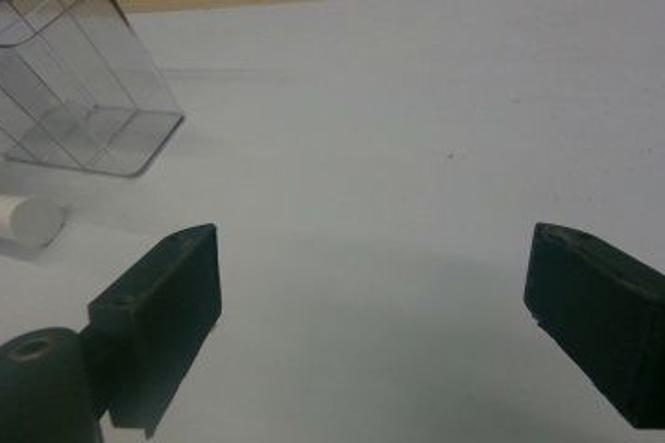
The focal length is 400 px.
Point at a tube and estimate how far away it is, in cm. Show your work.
Location: (10, 220)
Endpoints: (2, 238), (6, 194)
Span in pixels = √((6 − 2)² + (238 − 194)²) = 44 px
Real span ≈ 2.3 cm
Distance from the camera = focal length × real span / span in pixels = 400 × 2.3 / 44 = 20.9 cm
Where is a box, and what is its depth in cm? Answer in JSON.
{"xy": [84, 102], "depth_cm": 20.2}
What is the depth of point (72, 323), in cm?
18.4
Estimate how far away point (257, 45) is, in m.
0.304
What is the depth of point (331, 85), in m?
0.255
